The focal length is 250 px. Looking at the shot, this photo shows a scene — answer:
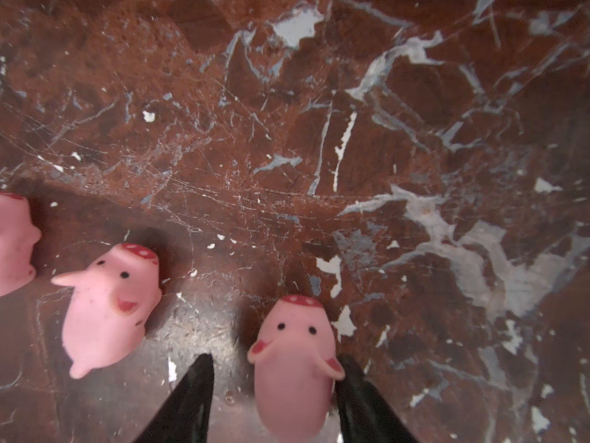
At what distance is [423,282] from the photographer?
111mm

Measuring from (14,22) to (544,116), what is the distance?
250 millimetres

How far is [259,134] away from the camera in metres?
0.112

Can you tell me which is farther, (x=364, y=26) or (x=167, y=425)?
(x=364, y=26)

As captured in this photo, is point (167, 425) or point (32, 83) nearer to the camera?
point (167, 425)

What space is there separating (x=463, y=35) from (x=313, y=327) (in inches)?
4.96

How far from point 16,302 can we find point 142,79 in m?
0.126

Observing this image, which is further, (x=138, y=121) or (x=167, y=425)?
(x=138, y=121)

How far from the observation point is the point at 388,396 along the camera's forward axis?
11.1cm

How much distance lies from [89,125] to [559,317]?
0.221 metres

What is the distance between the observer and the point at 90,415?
11.4 cm

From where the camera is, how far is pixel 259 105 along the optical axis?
112mm

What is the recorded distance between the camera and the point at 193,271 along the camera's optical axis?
0.113m

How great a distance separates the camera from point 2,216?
9.9 cm

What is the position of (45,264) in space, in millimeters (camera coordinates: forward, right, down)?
(115, -128, 21)

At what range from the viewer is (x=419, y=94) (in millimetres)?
111

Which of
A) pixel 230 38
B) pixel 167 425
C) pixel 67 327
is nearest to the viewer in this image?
pixel 167 425

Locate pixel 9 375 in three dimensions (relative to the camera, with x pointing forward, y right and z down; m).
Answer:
(0.115, -0.150, 0.076)

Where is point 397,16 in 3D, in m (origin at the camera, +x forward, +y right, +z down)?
(0.111, 0.043, -0.081)

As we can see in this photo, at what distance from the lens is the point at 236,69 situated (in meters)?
0.113

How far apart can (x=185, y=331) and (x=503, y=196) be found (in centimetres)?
14.8

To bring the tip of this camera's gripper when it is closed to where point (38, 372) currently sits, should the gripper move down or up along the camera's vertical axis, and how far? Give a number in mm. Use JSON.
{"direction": "down", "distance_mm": 22}

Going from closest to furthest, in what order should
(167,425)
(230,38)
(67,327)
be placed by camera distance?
(167,425) → (67,327) → (230,38)

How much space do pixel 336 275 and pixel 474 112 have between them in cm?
8.5

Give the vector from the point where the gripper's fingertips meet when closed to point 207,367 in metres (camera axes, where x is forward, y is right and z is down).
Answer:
(-0.008, -0.021, -0.003)

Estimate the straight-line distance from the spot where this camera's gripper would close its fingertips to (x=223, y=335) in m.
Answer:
0.030

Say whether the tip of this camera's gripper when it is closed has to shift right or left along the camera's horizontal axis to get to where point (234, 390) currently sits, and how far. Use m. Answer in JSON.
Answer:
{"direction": "left", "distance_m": 0.018}
